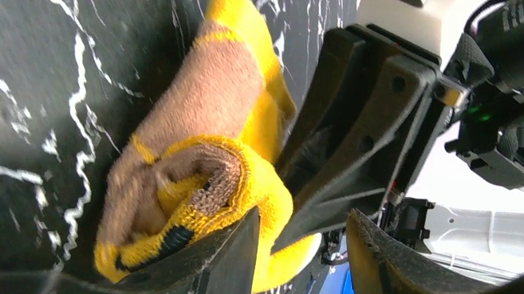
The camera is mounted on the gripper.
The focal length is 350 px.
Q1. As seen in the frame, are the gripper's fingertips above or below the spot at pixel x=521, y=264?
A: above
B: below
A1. A: above

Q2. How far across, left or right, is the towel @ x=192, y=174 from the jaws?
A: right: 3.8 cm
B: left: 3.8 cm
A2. B: left: 3.8 cm

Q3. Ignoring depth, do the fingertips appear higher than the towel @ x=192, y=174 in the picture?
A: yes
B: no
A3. B: no

